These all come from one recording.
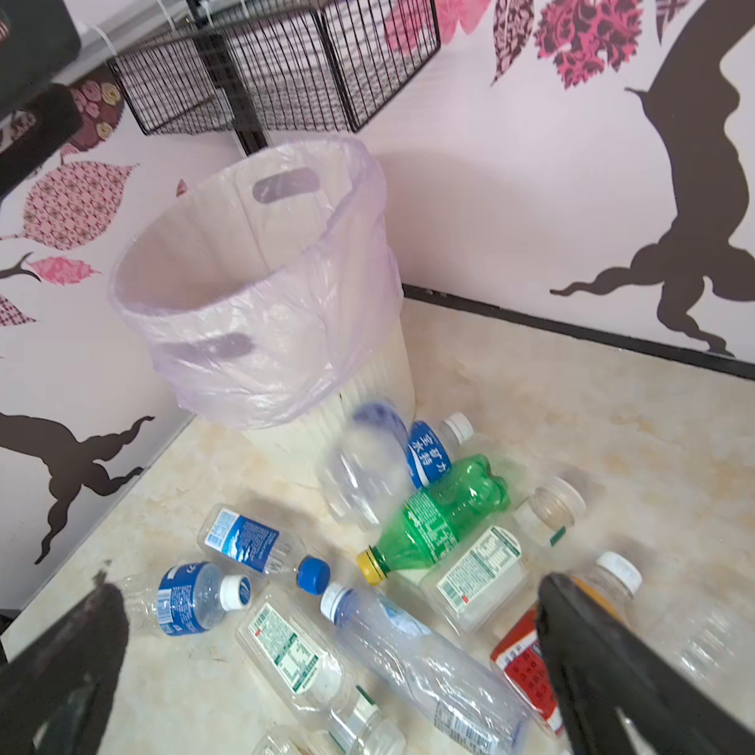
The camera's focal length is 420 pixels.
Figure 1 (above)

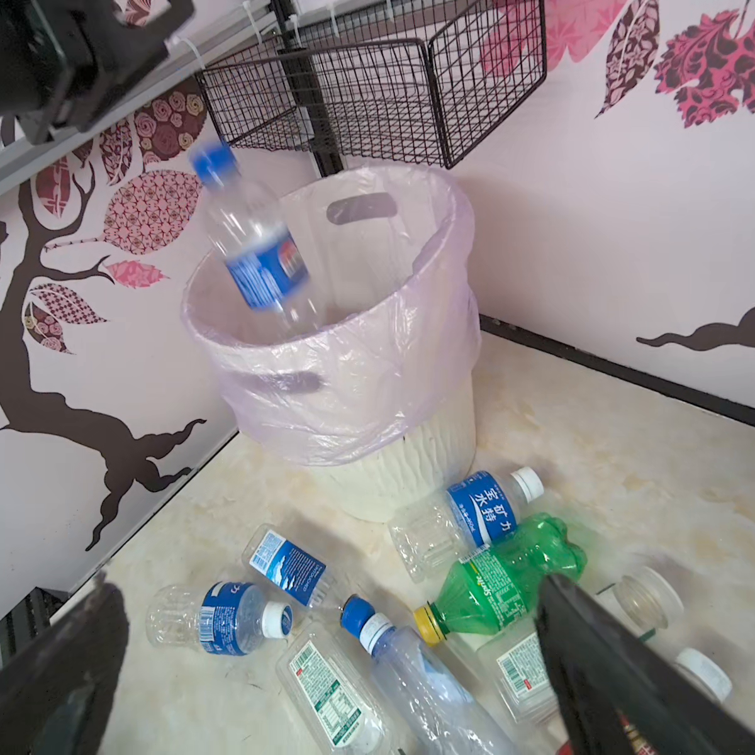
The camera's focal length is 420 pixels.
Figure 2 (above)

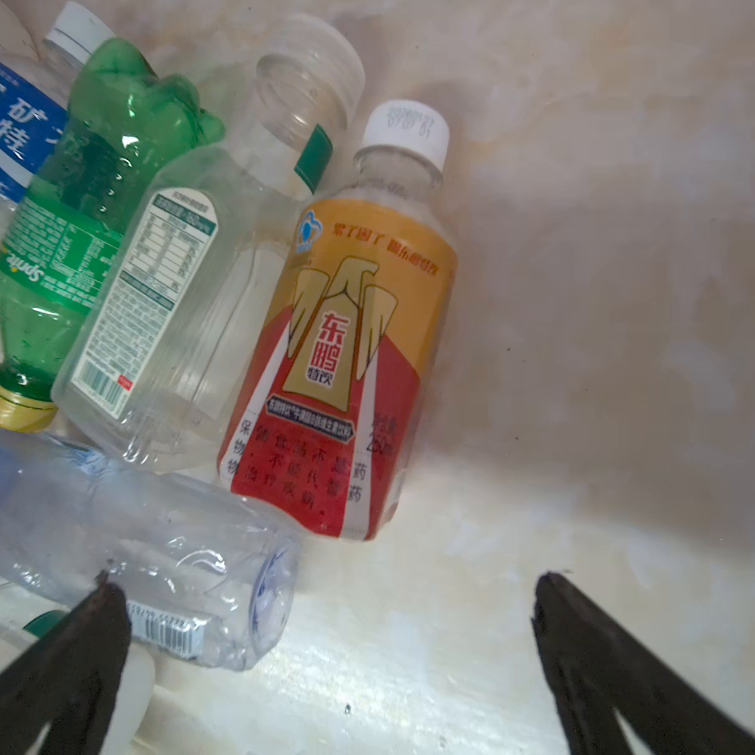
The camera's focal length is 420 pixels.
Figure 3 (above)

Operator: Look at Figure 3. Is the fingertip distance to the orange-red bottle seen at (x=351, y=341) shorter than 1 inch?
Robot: no
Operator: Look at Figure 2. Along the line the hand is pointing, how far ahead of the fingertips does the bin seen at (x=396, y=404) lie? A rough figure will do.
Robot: 8 inches
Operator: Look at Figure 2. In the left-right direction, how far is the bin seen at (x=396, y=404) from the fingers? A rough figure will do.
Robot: 2 inches to the right
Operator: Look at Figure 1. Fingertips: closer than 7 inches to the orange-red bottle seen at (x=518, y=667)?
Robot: no
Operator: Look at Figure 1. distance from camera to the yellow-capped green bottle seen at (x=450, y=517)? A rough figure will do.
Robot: 16 inches
